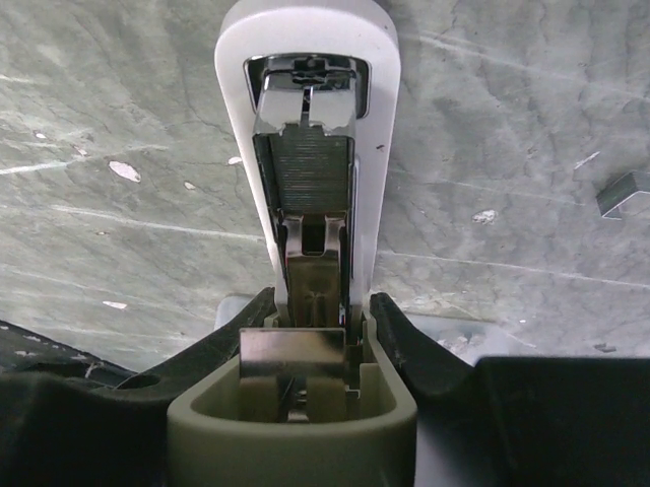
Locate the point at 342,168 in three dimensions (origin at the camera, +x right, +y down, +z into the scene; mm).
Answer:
(3, -13, 76)

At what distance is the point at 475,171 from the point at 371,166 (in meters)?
0.03

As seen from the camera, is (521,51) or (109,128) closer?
(521,51)

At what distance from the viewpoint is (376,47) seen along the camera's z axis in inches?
2.58

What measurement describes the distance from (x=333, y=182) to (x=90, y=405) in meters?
0.06

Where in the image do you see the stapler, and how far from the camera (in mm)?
(308, 152), 73 mm

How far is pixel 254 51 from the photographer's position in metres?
0.07

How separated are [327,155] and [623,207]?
8.9 cm

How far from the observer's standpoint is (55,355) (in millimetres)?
279

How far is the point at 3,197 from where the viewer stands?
0.12 m

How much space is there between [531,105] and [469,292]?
98mm

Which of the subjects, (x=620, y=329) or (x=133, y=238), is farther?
(x=620, y=329)

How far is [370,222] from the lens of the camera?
11.7 centimetres

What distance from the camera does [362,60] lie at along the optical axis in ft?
0.23

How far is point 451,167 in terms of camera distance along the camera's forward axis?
4.05 inches

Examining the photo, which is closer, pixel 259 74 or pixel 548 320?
pixel 259 74

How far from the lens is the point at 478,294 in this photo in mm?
171

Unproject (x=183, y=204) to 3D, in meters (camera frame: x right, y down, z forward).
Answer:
(-0.039, -0.011, 0.123)
